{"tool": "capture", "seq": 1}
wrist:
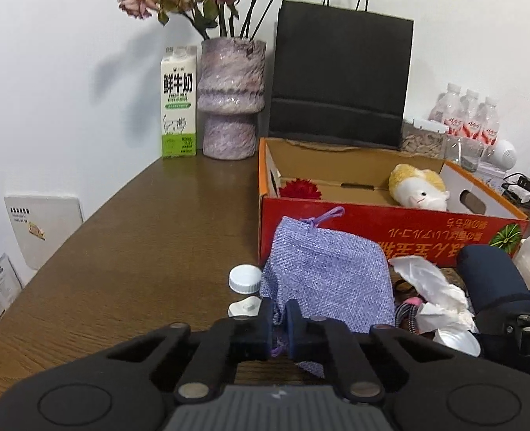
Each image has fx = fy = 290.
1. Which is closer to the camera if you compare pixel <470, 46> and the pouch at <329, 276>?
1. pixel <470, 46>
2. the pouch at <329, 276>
2
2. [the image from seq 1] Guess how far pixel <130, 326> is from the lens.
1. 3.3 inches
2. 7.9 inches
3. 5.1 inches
2
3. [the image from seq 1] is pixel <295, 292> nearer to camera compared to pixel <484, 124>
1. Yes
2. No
1
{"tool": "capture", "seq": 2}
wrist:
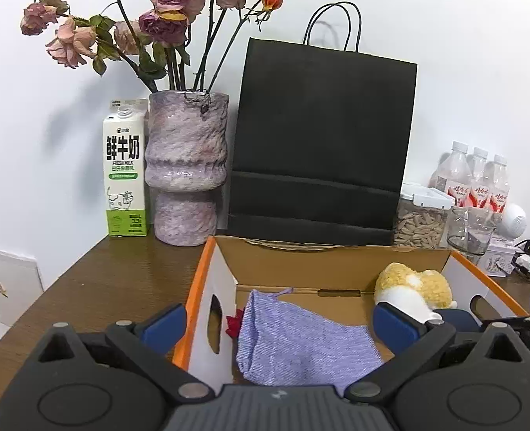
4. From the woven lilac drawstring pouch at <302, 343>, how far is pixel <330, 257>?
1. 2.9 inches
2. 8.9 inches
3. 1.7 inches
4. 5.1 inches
4
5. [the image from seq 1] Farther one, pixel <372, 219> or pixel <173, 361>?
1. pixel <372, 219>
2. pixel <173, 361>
1
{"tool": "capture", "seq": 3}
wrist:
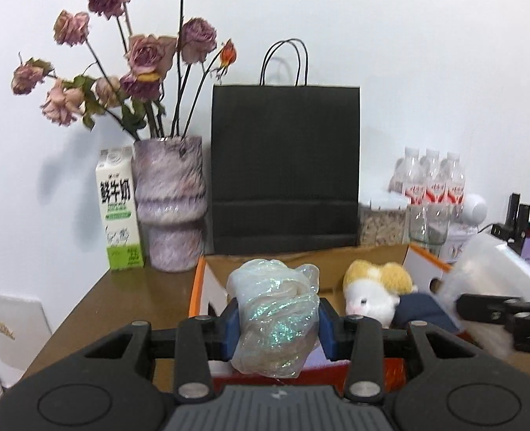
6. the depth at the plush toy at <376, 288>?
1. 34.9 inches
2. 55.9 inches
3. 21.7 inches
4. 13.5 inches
4
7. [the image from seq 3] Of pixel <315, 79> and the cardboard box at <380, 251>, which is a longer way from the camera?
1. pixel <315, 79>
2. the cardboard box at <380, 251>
1
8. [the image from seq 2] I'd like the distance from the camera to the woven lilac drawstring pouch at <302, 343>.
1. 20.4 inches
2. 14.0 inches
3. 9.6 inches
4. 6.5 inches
3
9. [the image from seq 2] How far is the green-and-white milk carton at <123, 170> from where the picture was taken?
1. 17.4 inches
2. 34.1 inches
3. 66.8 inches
1
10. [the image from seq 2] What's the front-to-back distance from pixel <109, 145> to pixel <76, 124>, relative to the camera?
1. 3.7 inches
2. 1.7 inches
1
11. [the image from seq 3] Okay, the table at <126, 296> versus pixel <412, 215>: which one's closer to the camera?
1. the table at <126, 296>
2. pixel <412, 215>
1
